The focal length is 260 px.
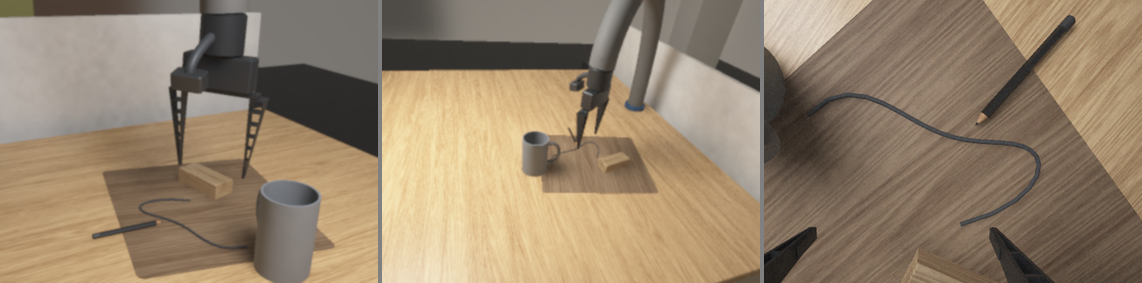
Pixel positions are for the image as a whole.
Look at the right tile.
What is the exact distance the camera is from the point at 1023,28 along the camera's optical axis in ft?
0.708

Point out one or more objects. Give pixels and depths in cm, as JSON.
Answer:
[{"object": "pencil", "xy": [1027, 68], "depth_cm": 21.1}]

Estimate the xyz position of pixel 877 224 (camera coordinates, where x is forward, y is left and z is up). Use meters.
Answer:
(0.218, 0.067, -0.073)

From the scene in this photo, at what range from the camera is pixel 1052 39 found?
0.211 m

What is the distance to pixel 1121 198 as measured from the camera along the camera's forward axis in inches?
9.33

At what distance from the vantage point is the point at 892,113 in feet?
0.692

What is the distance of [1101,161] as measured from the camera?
23.2cm

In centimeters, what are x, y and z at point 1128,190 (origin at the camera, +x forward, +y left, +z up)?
(23.7, -15.2, -4.4)

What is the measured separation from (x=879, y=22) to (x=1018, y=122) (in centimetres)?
13.6

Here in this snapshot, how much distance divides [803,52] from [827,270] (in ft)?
0.612

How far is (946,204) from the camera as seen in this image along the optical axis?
0.222m

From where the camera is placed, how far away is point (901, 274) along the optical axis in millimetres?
224

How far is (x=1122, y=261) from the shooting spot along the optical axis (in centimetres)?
24.3
